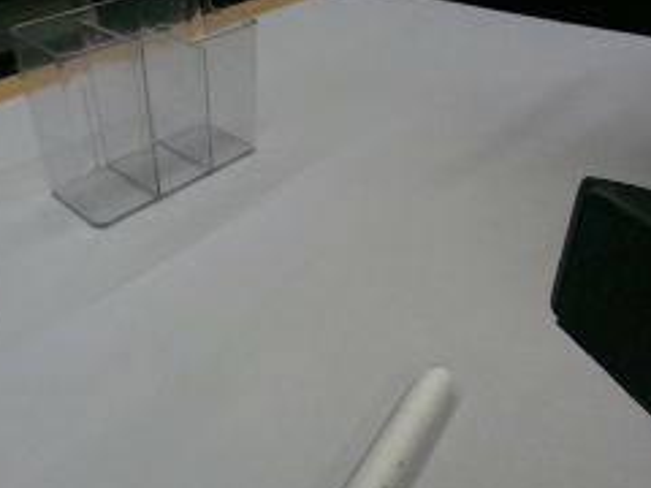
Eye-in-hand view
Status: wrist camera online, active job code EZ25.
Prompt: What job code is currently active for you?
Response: The active job code is EZ25.

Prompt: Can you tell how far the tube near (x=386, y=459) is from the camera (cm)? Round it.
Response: 21 centimeters

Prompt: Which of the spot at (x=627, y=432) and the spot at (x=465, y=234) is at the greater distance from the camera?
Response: the spot at (x=465, y=234)

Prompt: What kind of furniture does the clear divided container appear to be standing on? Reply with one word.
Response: Table

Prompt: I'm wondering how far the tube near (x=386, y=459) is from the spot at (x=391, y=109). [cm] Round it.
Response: 30 centimeters

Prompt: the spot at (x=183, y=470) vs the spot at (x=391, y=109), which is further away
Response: the spot at (x=391, y=109)

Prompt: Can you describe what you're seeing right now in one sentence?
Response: I see a pale surface with a transparent compartmented holder at the upper left, a white rod-shaped object at the bottom, and a dark object at the right edge.

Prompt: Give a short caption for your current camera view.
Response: Clear organizer and white cylinder

